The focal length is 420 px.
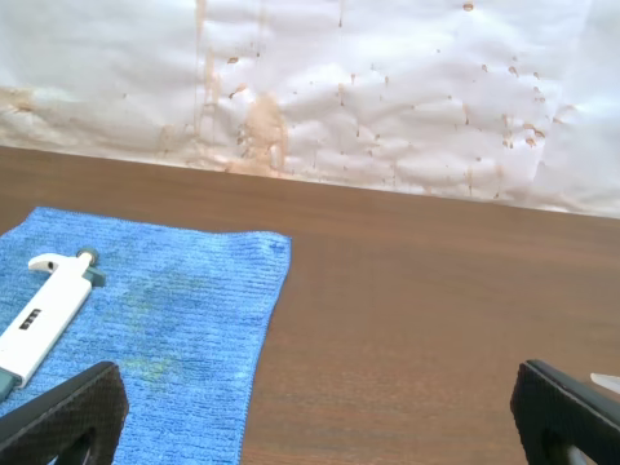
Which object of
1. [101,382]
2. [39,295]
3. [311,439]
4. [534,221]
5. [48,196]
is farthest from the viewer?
[534,221]

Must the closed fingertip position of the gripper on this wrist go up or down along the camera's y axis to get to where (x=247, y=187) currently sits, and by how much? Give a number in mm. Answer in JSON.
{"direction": "up", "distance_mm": 99}

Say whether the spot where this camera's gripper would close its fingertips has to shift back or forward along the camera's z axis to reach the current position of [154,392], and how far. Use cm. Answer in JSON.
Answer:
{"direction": "forward", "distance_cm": 18.8}

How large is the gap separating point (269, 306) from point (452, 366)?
16.0 centimetres

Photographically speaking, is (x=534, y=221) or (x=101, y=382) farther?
(x=534, y=221)

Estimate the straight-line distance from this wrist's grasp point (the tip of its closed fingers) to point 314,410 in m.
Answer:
0.21

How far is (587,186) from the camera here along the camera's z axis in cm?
59.6

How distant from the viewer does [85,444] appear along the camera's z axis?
8.8 cm

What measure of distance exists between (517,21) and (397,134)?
19.6 cm

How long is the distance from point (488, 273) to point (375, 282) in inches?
5.23

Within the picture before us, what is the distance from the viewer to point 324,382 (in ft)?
1.01

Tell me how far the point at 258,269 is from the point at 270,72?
29.4cm

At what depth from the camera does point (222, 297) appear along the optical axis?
0.38m

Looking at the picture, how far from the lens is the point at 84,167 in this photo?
604mm

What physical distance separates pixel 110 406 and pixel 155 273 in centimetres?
32.1

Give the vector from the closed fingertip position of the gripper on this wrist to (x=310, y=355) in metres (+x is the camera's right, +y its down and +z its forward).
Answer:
(0.000, 0.061, 0.233)

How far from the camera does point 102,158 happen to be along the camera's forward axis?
640mm

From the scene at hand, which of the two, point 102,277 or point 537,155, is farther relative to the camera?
point 537,155

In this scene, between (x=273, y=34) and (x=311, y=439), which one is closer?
(x=311, y=439)

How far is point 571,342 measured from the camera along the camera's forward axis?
14.44 inches

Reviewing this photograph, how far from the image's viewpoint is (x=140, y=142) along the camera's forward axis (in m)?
0.63

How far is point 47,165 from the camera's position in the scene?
0.60 metres

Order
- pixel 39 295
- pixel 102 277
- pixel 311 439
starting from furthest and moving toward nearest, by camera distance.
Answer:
1. pixel 102 277
2. pixel 39 295
3. pixel 311 439

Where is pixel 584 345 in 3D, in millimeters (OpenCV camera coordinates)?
(242, 100, 367)

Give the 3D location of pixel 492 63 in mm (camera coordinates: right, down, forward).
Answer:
(235, -216, 536)

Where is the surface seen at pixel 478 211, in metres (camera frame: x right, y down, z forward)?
(0.237, -0.030, 0.588)

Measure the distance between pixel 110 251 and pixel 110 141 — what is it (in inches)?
11.08
